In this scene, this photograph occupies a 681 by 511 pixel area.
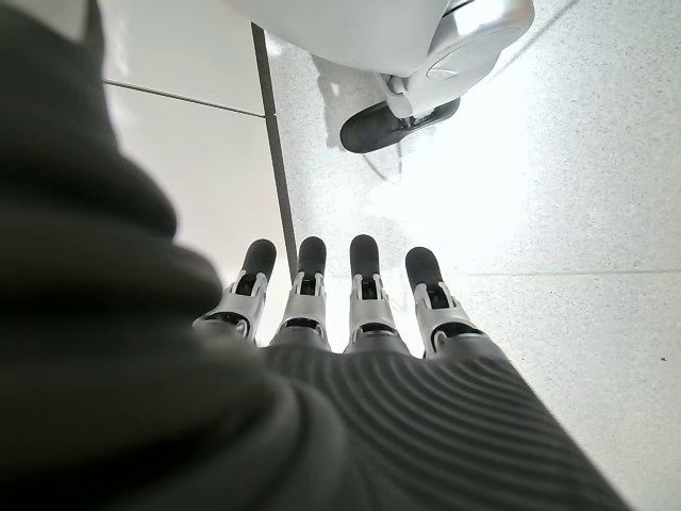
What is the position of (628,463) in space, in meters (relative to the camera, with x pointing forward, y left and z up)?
(0.541, -0.560, -0.370)

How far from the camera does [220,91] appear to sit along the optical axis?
1.208ft

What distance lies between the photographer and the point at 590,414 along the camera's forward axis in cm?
54.3

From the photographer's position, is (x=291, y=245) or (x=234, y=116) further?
(x=291, y=245)

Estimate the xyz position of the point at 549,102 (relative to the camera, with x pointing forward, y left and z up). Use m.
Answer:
(0.447, -0.333, 0.216)

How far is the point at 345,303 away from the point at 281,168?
271 millimetres

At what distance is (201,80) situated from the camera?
337 mm

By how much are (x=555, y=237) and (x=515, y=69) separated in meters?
0.26

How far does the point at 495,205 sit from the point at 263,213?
0.36 metres

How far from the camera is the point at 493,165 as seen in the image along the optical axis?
1.592 feet

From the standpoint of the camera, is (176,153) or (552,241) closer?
(176,153)

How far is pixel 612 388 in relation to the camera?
52.2 cm

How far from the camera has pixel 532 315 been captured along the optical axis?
1.732 ft

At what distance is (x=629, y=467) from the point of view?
1.779 ft

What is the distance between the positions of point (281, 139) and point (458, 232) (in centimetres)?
33.4

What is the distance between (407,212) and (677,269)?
0.40 metres

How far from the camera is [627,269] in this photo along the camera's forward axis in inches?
18.68

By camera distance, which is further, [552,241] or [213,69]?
[552,241]

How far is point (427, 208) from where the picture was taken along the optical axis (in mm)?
520

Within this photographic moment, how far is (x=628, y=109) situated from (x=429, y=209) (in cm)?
28.6

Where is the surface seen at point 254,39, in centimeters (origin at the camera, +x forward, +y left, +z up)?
(45.4, 8.3, 30.8)
